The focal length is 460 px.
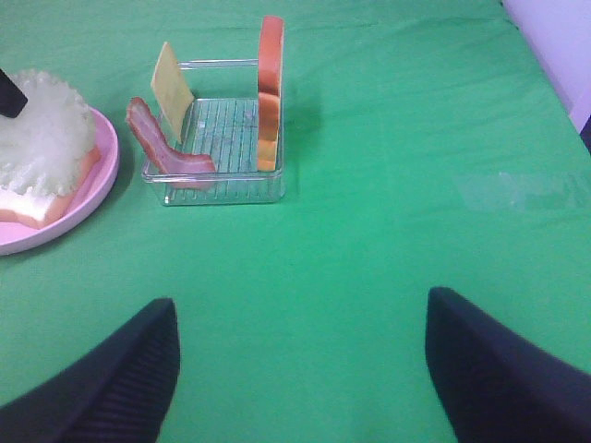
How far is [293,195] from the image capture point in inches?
18.62

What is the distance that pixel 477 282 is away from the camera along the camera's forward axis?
401 millimetres

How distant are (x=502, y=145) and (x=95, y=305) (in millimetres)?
442

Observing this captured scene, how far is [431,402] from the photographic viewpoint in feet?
1.104

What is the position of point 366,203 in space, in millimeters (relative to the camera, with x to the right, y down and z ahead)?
(71, -2, 463)

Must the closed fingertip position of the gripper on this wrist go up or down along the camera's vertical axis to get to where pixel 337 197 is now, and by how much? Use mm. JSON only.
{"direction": "up", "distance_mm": 39}

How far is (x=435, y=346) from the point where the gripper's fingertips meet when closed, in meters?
0.035

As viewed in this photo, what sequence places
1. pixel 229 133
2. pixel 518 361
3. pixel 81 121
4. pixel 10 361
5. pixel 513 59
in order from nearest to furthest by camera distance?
1. pixel 518 361
2. pixel 10 361
3. pixel 81 121
4. pixel 229 133
5. pixel 513 59

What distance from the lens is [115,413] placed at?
0.266 ft

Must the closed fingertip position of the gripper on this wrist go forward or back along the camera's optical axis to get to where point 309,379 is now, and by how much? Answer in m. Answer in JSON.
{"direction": "forward", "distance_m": 0.229}

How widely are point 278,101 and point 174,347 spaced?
1.119 feet

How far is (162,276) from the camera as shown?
413mm

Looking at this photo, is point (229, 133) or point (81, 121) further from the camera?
point (229, 133)

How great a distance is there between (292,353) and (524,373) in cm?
30.2

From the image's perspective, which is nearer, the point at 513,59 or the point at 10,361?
the point at 10,361

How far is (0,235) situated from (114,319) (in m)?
0.153

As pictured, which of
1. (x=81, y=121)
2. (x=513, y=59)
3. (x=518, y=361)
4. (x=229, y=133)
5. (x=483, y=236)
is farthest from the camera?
(x=513, y=59)

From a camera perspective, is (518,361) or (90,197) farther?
(90,197)

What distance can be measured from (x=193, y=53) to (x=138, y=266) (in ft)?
1.145

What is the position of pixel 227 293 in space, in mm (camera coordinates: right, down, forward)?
(-59, 76, 401)

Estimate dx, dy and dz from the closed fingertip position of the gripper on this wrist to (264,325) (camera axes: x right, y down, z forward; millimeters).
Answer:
(-25, 68, 259)

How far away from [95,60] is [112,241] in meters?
0.322

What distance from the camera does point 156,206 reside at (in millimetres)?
467

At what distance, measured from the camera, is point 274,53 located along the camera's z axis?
1.330 ft

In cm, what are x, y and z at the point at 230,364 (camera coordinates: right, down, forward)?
(-5.0, 12.4, 36.0)

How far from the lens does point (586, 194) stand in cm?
46.4

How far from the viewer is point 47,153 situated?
44.6cm
